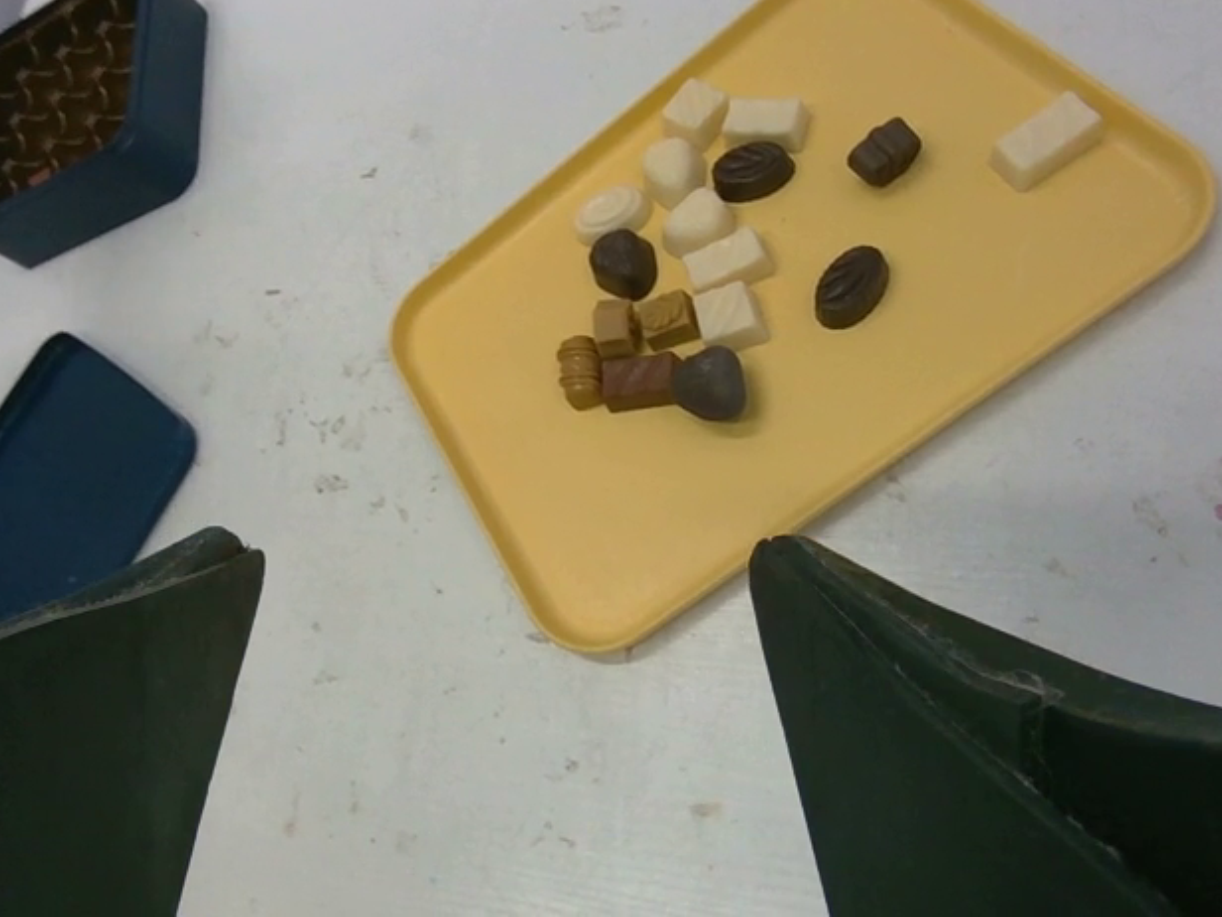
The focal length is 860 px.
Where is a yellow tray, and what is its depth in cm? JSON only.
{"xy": [625, 501], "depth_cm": 37.5}
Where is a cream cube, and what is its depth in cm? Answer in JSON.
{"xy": [725, 306], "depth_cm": 36.6}
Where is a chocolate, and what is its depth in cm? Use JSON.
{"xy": [854, 280], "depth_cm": 34.5}
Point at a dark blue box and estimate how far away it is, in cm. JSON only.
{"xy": [76, 161], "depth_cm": 55.2}
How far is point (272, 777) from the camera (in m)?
0.413
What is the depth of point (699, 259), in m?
0.380
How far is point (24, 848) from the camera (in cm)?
8.1
